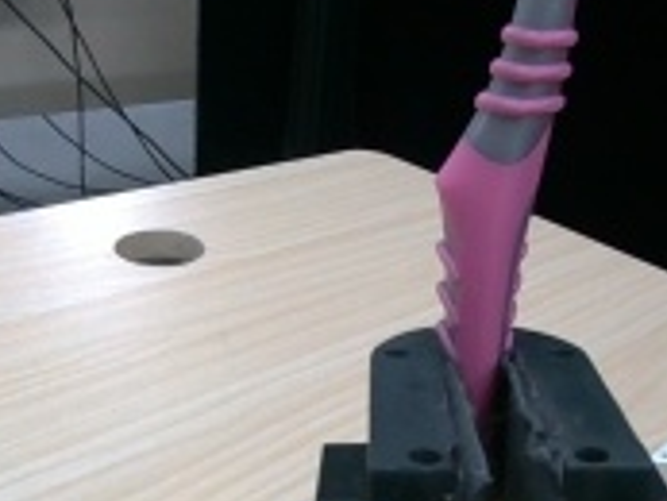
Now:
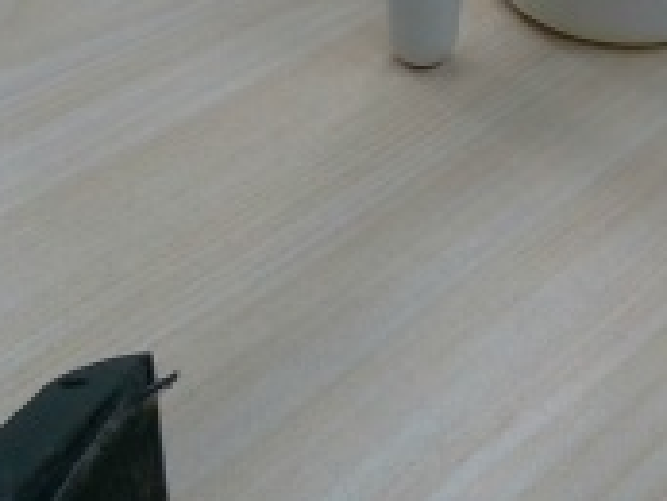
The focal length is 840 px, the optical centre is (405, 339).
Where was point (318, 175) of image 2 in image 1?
out of view
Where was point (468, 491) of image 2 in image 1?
out of view
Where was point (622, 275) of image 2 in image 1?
out of view
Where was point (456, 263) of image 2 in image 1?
out of view
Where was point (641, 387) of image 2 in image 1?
out of view
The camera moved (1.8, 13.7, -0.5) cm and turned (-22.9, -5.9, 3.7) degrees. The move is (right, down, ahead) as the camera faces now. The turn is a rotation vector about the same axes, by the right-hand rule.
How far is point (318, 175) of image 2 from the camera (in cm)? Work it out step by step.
In image 1: out of view, so can't triangulate
Depth by eye ≈ 18.9 cm
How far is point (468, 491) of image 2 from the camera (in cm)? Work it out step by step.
In image 1: out of view, so can't triangulate
Depth by eye ≈ 14.2 cm
